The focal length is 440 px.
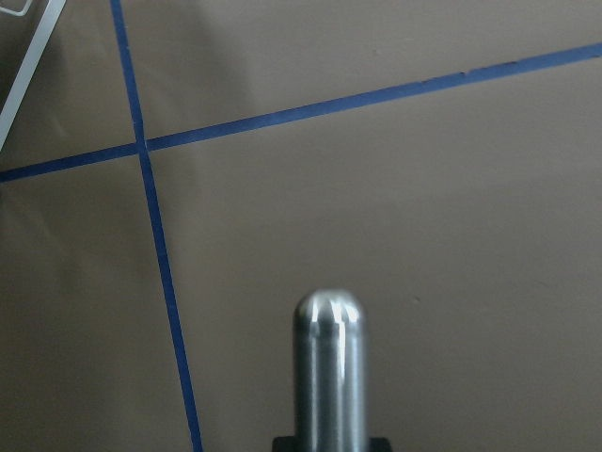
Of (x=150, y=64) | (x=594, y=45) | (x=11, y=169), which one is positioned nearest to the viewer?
(x=594, y=45)

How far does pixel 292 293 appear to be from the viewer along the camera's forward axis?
1.179 ft

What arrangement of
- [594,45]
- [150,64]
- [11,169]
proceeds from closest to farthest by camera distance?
[594,45], [150,64], [11,169]

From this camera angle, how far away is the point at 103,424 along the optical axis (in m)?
0.40

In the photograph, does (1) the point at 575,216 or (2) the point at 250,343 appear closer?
(1) the point at 575,216

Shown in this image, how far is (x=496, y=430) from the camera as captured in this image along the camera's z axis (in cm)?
33.8

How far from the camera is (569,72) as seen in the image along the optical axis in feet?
1.02

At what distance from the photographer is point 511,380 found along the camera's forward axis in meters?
0.33

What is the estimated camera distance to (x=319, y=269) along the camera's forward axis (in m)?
0.35

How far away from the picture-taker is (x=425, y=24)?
0.33 metres

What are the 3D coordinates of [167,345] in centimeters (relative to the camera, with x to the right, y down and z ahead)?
(-11.7, 10.2, 38.4)

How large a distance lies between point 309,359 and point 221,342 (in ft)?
0.89

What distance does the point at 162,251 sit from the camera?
379 mm

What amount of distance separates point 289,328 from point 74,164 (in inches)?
9.41

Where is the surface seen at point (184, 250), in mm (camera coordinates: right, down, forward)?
(-100, 19, 375)

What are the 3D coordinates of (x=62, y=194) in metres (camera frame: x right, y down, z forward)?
(-0.215, -0.031, 0.394)

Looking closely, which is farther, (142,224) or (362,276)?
(142,224)

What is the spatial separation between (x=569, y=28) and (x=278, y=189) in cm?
24.0

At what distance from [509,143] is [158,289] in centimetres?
30.7

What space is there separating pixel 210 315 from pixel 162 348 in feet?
0.18

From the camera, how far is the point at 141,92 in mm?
372

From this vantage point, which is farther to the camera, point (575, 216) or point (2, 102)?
point (2, 102)

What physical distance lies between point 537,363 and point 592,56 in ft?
0.74
